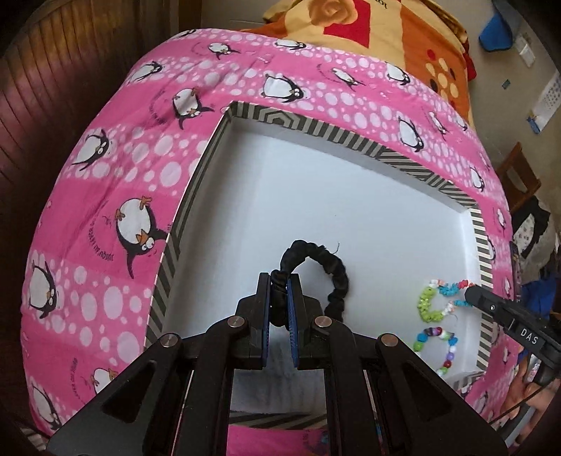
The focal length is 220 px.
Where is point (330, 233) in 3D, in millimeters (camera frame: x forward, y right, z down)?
(171, 42, 3)

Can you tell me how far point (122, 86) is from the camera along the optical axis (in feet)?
0.587

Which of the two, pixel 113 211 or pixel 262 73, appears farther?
pixel 262 73

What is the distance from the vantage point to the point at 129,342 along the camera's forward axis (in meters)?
0.110

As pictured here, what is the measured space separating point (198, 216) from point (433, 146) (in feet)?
1.142

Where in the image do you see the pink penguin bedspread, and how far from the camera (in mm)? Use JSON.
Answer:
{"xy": [116, 175], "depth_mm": 145}

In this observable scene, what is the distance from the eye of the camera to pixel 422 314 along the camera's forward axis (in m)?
0.158

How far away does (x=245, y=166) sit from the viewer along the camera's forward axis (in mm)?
177

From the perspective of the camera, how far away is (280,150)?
191mm

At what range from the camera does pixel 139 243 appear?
0.136 meters

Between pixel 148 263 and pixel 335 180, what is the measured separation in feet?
0.561

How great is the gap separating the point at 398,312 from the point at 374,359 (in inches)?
4.91

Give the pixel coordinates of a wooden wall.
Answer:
(42, 105)

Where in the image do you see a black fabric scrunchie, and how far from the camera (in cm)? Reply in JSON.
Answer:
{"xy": [336, 276], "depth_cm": 14.5}

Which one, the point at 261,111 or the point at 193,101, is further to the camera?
the point at 193,101

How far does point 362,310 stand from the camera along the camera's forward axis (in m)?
0.153

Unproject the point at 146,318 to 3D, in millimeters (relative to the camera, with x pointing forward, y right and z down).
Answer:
(120, -91, 61)

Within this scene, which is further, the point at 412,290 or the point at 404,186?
the point at 404,186

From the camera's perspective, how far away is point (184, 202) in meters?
0.122

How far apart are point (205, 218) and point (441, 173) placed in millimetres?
329
